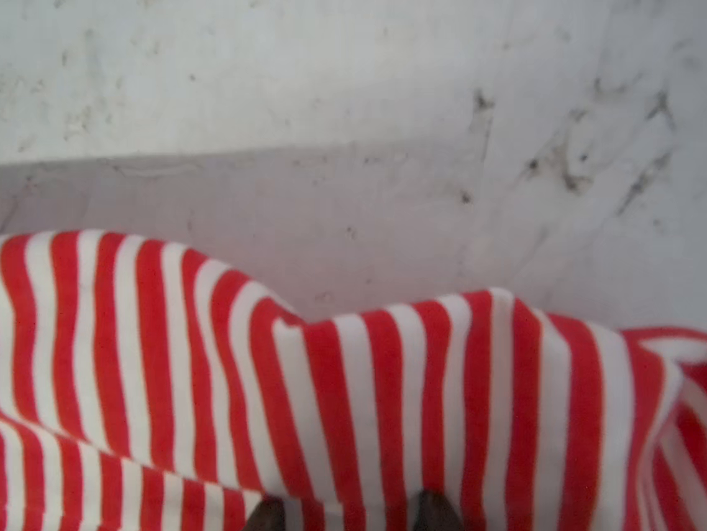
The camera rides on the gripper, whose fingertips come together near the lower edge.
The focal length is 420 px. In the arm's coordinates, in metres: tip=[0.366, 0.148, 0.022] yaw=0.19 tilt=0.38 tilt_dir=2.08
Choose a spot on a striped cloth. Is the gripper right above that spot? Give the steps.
Striped cloth: at (41, 407)
Where the gripper would land: (343, 519)
Error right in the image ≈ -0.065 m
Error up in the image ≈ 0.025 m
Image right, in the arm's axes = (cos(yaw), sin(yaw)) = (cos(0.19), sin(0.19)) = (0.982, 0.189)
Image up, in the arm's axes = (-sin(yaw), cos(yaw)) = (-0.189, 0.982)
Move = error right × image right + error up × image up = -0.065 × (0.982, 0.189) + 0.025 × (-0.189, 0.982) = (-0.069, 0.012) m
Goal = tip + move = (0.366, 0.148) + (-0.069, 0.012) = (0.297, 0.160) m
Length of the move = √((-0.069)² + 0.012²) = 0.070 m
Lined up (within 0.02 m)? 0.070 ≥ 0.02, so no
